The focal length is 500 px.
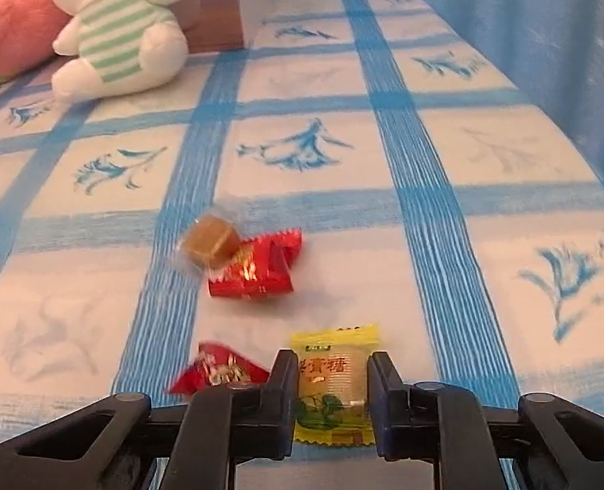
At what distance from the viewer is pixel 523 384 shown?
6.51 inches

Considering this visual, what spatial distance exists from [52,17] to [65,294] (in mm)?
351

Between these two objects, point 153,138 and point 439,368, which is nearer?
point 439,368

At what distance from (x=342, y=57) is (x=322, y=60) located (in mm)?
17

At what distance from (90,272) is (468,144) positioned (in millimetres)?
215

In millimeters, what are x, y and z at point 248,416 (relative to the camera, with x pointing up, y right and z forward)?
(-33, -11, 93)

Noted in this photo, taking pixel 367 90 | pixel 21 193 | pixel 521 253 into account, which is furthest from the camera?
pixel 367 90

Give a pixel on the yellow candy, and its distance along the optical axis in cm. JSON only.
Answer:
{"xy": [335, 384], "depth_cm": 13.5}

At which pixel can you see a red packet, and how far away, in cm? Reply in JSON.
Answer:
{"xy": [260, 267], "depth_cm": 19.8}

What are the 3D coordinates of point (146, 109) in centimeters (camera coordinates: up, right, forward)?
(9.7, -11.3, 34.5)

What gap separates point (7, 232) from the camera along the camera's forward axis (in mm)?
257

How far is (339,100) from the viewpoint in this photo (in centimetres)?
32.9

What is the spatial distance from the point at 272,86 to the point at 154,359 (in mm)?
231

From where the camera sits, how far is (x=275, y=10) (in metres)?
0.520

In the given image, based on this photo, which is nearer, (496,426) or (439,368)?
(496,426)

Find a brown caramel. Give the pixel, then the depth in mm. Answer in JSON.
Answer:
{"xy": [212, 240], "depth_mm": 223}

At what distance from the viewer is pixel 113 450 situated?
7.0 centimetres

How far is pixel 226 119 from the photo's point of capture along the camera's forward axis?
0.320 m

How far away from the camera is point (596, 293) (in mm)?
191

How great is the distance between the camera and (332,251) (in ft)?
0.734
